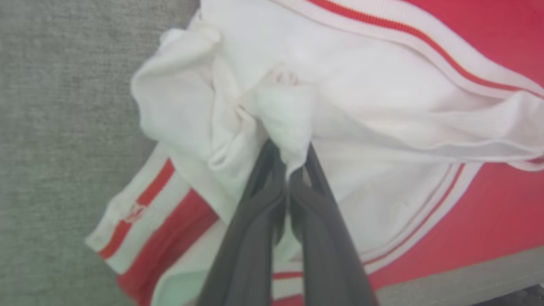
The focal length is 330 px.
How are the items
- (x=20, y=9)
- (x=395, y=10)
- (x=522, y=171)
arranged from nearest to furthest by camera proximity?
(x=20, y=9)
(x=395, y=10)
(x=522, y=171)

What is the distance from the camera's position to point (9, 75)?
97 millimetres

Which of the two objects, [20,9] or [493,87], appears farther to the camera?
[493,87]

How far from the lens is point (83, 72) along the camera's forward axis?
0.10 metres

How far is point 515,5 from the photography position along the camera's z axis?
0.446 ft

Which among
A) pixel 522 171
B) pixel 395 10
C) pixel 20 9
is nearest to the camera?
pixel 20 9

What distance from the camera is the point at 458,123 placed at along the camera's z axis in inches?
5.05

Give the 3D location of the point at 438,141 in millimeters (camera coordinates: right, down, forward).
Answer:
(67, -5, 126)

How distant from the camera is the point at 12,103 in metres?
0.10

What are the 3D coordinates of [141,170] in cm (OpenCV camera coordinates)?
(-4.0, 0.5, 10.5)

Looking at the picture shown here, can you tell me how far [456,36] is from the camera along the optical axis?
127 mm

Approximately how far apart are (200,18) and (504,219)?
16.6 centimetres

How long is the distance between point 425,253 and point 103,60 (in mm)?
147

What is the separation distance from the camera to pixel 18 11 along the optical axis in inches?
3.79

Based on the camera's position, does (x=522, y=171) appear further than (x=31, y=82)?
Yes

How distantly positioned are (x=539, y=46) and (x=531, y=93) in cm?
2.8

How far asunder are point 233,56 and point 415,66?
2.87 inches

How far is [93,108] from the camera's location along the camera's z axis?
0.10m

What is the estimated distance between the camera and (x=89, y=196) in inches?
4.14

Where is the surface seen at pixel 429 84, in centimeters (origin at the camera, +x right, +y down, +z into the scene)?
(6.4, -2.8, 12.6)

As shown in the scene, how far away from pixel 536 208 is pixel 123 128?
19.7 cm

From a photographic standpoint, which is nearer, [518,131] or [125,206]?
[125,206]
